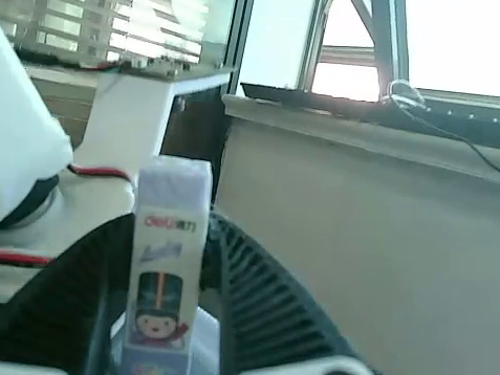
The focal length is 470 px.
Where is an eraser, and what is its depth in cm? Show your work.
Location: (166, 271)
Edges: (131, 270), (200, 276)
Size in pixels = √((200 − 131)² + (276 − 270)²) = 69 px
Actual size ≈ 1.6 cm
Depth = focal length × actual size / size in pixels = 470 × 1.6 / 69 = 10.9 cm
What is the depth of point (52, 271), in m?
0.099
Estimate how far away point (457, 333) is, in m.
0.462
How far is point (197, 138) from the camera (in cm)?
80.4
